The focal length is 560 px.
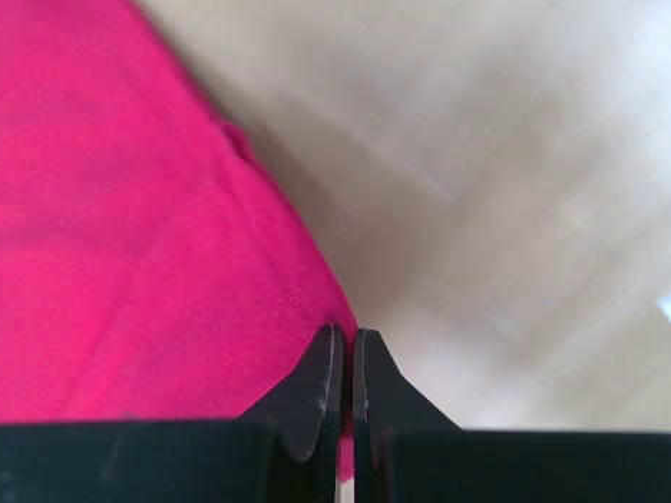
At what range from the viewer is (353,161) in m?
0.207

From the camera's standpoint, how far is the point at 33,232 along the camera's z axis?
0.230 m

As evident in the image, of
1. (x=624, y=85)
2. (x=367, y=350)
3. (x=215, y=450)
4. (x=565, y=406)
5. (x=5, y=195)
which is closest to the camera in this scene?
(x=215, y=450)

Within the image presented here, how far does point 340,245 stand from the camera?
0.715ft

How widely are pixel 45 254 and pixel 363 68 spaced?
14.7 cm

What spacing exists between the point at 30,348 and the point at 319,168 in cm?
15.0

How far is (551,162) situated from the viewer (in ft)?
0.597

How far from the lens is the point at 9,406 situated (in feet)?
0.858

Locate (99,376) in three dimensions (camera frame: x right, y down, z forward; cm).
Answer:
(-10.0, 5.3, 24.0)

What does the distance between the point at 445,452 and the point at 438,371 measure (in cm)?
19.0

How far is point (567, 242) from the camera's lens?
0.612 feet

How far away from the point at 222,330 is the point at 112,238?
5.6 centimetres

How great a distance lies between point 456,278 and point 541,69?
76mm

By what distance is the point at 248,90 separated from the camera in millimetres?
215

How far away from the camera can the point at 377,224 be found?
0.210 m

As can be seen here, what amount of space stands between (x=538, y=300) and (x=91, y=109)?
0.178 metres

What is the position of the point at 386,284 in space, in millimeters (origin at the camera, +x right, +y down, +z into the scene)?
(20, 13, 215)

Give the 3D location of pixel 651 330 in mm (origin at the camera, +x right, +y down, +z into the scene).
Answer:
(107, 27, 183)

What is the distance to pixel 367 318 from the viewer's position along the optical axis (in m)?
0.222

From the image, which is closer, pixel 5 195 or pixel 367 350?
pixel 367 350

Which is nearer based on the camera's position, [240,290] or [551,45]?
[551,45]

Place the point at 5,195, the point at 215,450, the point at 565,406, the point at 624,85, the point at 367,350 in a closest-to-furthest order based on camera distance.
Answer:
the point at 215,450 < the point at 367,350 < the point at 624,85 < the point at 565,406 < the point at 5,195

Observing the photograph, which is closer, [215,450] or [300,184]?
[215,450]
